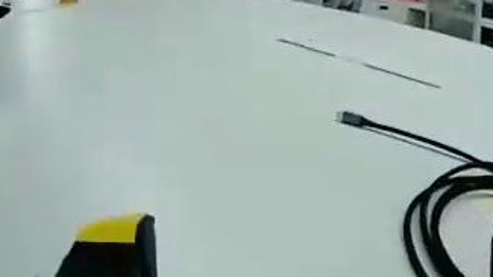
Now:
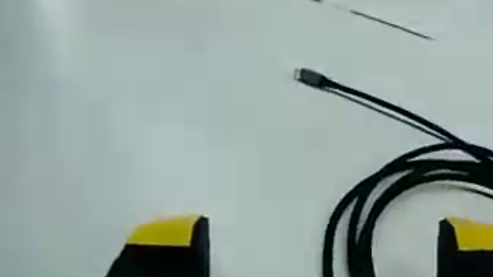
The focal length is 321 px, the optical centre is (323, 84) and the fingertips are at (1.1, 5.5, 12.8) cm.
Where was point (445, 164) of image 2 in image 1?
[473, 179]
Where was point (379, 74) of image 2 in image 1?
[400, 114]
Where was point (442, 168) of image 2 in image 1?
[473, 181]
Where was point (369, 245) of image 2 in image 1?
[440, 241]
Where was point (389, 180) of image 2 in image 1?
[438, 193]
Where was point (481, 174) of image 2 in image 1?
out of view
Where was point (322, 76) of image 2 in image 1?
[361, 117]
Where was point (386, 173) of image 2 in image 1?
[434, 188]
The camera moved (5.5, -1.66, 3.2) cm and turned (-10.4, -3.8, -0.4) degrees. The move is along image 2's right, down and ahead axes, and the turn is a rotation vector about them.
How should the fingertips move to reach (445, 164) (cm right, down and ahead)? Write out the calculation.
Match in image 1: (473, 179)
Lens distortion: too large to triangulate
Depth by eye ≈ 18.5 cm
Right of the camera ≈ 7.6 cm
Down from the camera ≈ 4.9 cm
From the fingertips = (right, down, depth) − fingertips = (7.6, 4.9, 18.5) − (1.1, 5.5, 12.8) = (6.5, -0.6, 5.7) cm
Between the fingers? no
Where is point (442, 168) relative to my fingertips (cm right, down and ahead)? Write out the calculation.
Match in image 1: (473, 181)
Lens distortion: too large to triangulate
Depth by eye ≈ 18.3 cm
Right of the camera ≈ 7.3 cm
Down from the camera ≈ 5.2 cm
From the fingertips = (right, down, depth) − fingertips = (7.3, 5.2, 18.3) − (1.1, 5.5, 12.8) = (6.2, -0.3, 5.5) cm
Between the fingers? no
